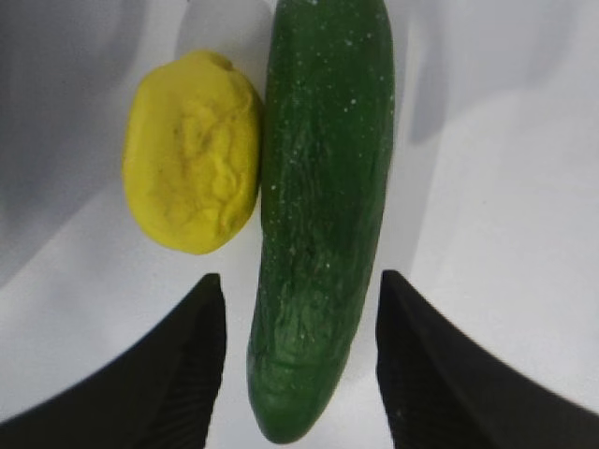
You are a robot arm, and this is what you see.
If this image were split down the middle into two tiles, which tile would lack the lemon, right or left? right
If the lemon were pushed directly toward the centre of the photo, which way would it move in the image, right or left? right
